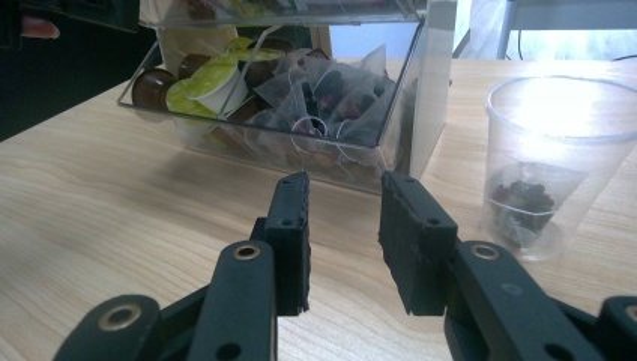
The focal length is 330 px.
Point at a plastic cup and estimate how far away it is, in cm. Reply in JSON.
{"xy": [562, 118], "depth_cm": 18.6}
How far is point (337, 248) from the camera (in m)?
0.229
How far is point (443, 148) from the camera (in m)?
0.299
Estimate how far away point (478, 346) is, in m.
0.065
